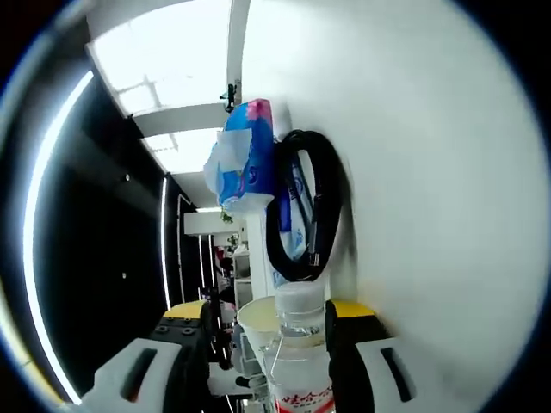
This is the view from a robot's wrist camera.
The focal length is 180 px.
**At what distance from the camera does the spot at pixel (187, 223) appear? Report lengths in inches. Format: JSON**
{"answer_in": 207.7}

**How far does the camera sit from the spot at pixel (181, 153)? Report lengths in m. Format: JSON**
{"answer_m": 3.849}

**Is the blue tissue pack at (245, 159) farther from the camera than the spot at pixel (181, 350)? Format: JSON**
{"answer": true}

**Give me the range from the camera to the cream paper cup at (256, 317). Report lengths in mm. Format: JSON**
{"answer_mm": 162}

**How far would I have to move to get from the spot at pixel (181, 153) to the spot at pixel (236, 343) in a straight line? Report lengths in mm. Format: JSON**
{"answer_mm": 4198}

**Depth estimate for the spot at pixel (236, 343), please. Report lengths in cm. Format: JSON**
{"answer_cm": 225.6}

